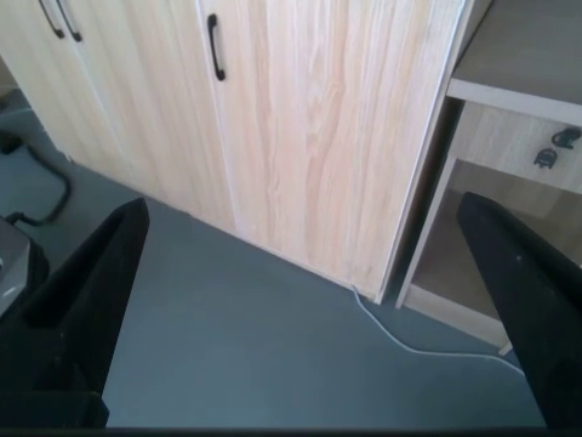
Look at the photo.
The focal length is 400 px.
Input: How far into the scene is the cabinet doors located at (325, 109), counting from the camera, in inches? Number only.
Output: 27.1
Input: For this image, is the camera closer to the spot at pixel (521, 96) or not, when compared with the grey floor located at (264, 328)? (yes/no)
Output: yes
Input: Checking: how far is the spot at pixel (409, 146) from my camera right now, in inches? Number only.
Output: 26.3
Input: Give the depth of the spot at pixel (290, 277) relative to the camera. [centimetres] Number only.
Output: 108.0
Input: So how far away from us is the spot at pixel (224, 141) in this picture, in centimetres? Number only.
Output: 85.6
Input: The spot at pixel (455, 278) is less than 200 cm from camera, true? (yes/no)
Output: yes
